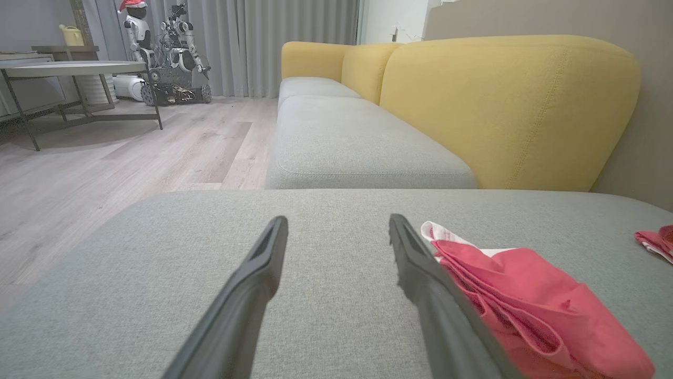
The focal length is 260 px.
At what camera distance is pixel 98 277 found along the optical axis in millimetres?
259

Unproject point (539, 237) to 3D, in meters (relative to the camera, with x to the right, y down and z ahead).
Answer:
(0.278, 0.050, 0.343)

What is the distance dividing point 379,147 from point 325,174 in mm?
196

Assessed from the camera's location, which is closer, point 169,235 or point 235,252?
point 235,252

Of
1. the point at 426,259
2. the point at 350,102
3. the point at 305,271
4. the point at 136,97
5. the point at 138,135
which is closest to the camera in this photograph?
the point at 426,259

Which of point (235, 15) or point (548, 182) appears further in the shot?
point (235, 15)

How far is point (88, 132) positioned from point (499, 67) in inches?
97.35

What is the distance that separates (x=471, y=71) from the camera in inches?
30.77

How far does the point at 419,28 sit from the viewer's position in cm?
170.3

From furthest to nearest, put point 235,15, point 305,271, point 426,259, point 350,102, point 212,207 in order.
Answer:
point 235,15
point 350,102
point 212,207
point 305,271
point 426,259

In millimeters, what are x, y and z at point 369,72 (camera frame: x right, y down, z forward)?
(224, -860, 1716)

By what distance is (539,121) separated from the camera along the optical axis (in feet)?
1.923

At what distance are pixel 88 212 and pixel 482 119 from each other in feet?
4.704

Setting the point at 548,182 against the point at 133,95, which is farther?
the point at 133,95

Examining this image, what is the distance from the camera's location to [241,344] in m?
0.062

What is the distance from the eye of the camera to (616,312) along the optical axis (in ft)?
0.788

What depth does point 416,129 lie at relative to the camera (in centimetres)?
102.7

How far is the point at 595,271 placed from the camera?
289mm

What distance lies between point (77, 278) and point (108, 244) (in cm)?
5.8

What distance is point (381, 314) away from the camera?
0.232 metres

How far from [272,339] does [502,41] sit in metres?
0.928

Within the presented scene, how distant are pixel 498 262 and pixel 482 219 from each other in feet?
0.582

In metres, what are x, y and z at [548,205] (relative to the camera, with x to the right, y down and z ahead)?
(0.375, 0.009, 0.443)
